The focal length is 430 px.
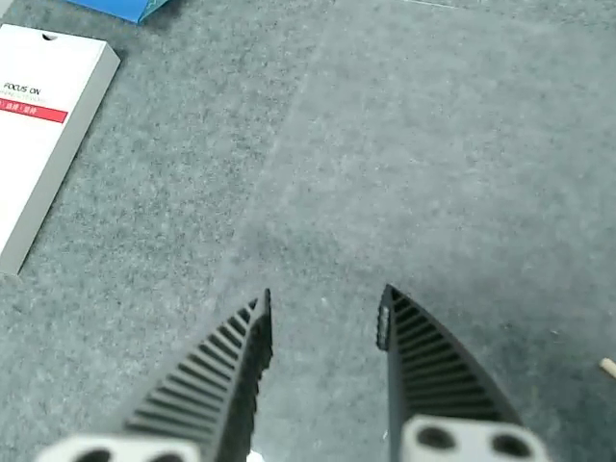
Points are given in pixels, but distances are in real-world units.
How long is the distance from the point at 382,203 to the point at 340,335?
90 mm

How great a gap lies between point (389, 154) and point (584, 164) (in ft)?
0.41

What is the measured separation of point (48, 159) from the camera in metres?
0.31

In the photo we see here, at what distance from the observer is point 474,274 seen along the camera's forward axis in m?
0.27

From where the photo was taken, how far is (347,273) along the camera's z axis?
0.903 feet

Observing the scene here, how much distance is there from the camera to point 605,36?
316 millimetres

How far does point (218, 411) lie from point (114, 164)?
28.1cm

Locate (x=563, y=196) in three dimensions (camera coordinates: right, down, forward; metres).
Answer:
(0.164, -0.022, 0.278)

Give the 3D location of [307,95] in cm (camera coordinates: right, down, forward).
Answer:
(0.1, -10.1, 32.2)

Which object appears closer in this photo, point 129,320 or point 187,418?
point 187,418

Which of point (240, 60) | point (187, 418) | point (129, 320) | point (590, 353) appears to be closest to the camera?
point (187, 418)

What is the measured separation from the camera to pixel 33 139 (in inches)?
12.26

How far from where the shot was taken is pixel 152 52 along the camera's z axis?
35.3 centimetres

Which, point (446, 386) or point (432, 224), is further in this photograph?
point (432, 224)

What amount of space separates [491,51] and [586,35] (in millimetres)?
70

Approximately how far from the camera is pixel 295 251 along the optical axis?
284 mm

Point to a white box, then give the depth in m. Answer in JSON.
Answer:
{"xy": [43, 126], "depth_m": 0.314}

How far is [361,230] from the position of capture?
0.28m
